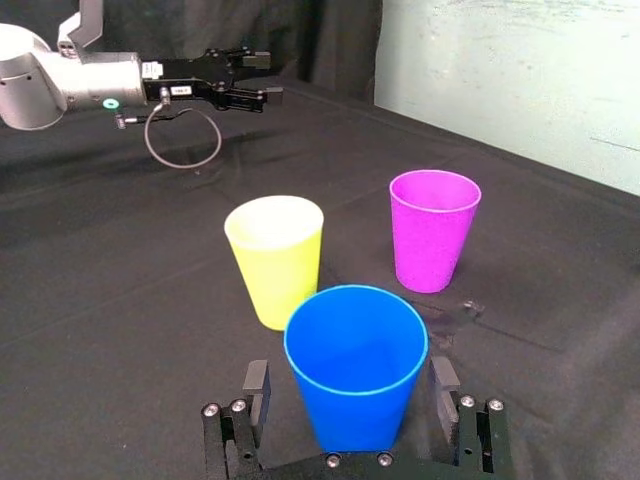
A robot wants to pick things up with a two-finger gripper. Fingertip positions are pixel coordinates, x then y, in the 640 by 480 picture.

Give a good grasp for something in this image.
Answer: [[374, 217], [488, 230]]

